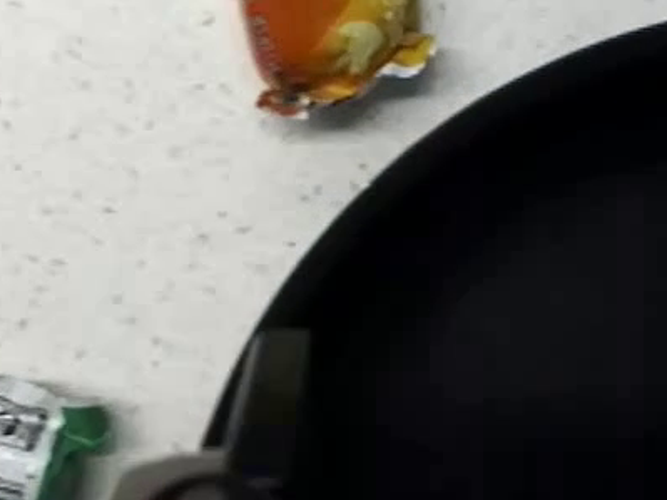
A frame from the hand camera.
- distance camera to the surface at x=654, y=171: 305 millimetres.
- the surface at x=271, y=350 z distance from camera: 156 millimetres.
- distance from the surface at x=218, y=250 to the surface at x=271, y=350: 165 millimetres.
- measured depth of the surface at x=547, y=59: 308 millimetres.
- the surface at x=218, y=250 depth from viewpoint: 319 millimetres.
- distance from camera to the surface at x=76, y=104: 316 millimetres.
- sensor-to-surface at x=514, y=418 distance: 315 millimetres.
